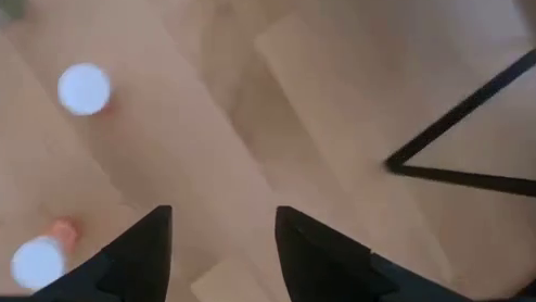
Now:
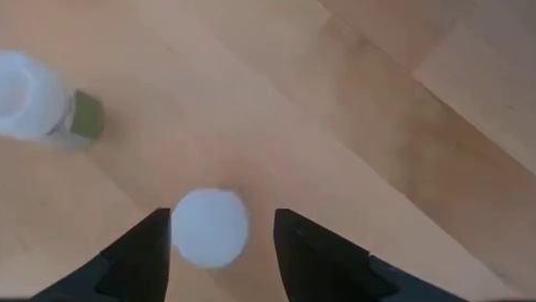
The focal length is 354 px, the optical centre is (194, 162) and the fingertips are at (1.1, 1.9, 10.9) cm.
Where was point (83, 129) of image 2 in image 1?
[6, 7]
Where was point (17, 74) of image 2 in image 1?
out of view
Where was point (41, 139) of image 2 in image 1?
out of view
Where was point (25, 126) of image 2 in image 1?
out of view
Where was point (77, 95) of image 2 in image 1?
out of view
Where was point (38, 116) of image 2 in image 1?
out of view
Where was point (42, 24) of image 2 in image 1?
out of view
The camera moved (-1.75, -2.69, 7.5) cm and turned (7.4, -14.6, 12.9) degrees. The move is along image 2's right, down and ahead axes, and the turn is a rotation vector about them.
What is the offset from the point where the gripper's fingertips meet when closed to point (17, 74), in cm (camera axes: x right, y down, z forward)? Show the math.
Same point in image 1: out of view, so can't triangulate
Depth by eye ≈ 12.6 cm
Right of the camera = (x − centre x) × depth ÷ focal length = (17 − 194) × 12.6 ÷ 354 = -6.3 cm
Down from the camera = (y − centre y) × depth ÷ focal length = (74 − 162) × 12.6 ÷ 354 = -3.1 cm
From the fingertips = (right, down, depth) − fingertips = (-6.3, -3.1, 12.6) − (1.1, 1.9, 10.9) = (-7.4, -5.0, 1.7) cm
Between the fingers? no
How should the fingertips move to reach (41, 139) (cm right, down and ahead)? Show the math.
Same point in image 1: out of view, so can't triangulate
Depth by eye ≈ 14.4 cm
Right of the camera = (x − centre x) × depth ÷ focal length = (41 − 194) × 14.4 ÷ 354 = -6.2 cm
Down from the camera = (y − centre y) × depth ÷ focal length = (139 − 162) × 14.4 ÷ 354 = -0.9 cm
From the fingertips = (right, down, depth) − fingertips = (-6.2, -0.9, 14.4) − (1.1, 1.9, 10.9) = (-7.3, -2.8, 3.5) cm
Between the fingers? no
